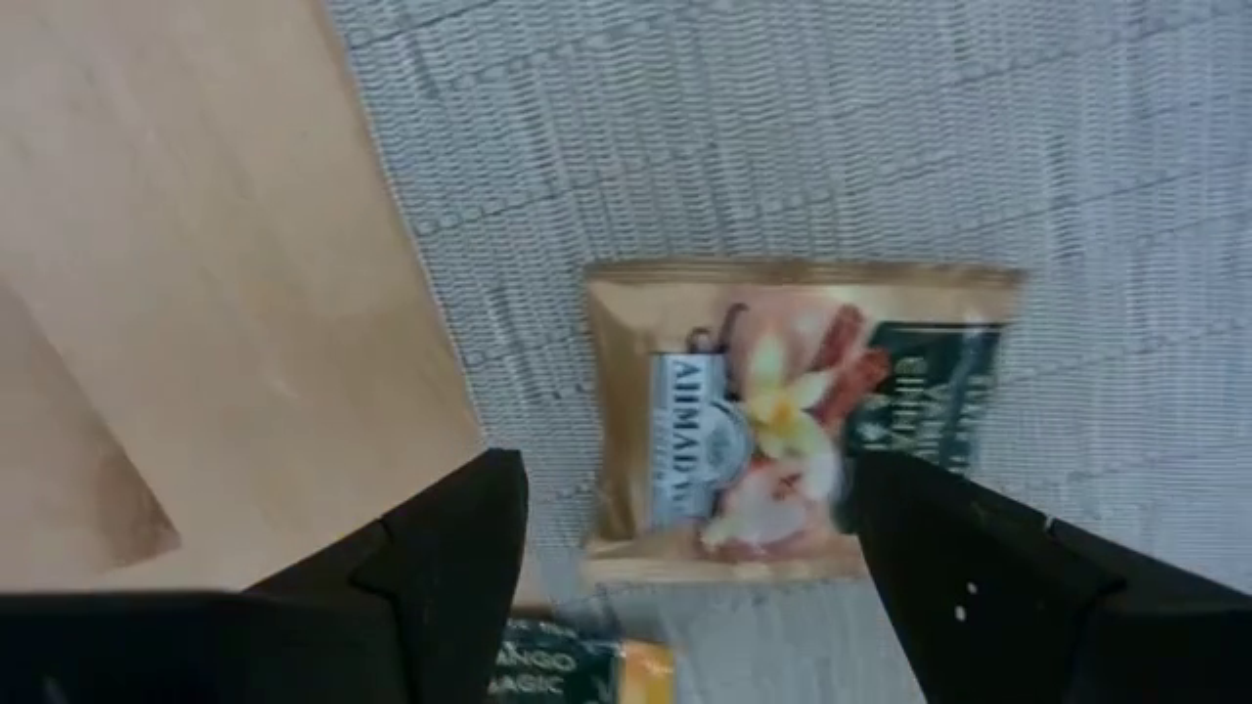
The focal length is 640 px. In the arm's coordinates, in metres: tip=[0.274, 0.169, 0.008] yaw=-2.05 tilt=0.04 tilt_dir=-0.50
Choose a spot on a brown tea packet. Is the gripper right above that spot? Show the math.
Brown tea packet: at (801, 423)
Where the gripper would land: (687, 446)
Error right in the picture ≈ 0.021 m
Error up in the picture ≈ 0.004 m
Picture right, in the arm's axes = (cos(yaw), sin(yaw)) = (cos(-2.05), sin(-2.05)) = (-0.461, -0.887)
Picture up, in the arm's axes = (-sin(yaw), cos(yaw)) = (0.887, -0.461)
Move = error right × picture right + error up × picture up = 0.021 × (-0.461, -0.887) + 0.004 × (0.887, -0.461) = (-0.006, -0.020) m
New position = tip + move = (0.274, 0.169) + (-0.006, -0.020) = (0.268, 0.149) m
Distance to move = √((-0.006)² + (-0.020)²) = 0.021 m
Lined up (within 0.02 m)? 0.021 ≥ 0.02, so no
